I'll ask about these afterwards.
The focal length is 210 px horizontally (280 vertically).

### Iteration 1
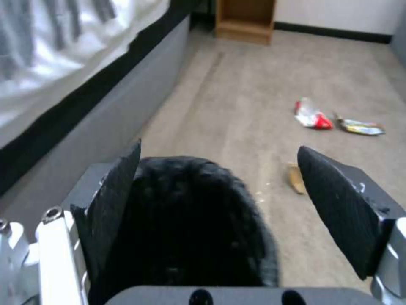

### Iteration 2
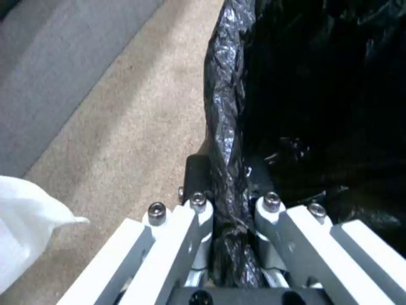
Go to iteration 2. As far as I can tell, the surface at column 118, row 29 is 41.1 centimeters from the camera.
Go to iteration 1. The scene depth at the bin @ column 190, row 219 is 37.4 centimeters.
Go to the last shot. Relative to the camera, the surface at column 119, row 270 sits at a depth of 6.7 centimeters.
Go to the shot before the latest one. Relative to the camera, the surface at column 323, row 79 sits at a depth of 115.1 centimeters.
